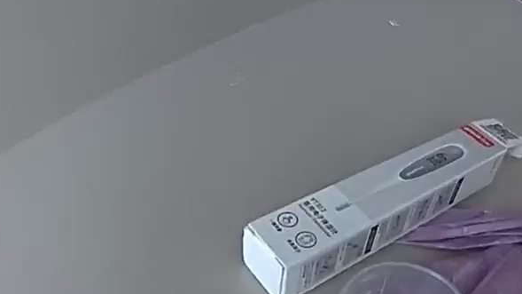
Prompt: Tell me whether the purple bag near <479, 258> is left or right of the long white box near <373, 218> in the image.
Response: Right.

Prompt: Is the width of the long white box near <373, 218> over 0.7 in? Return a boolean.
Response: True

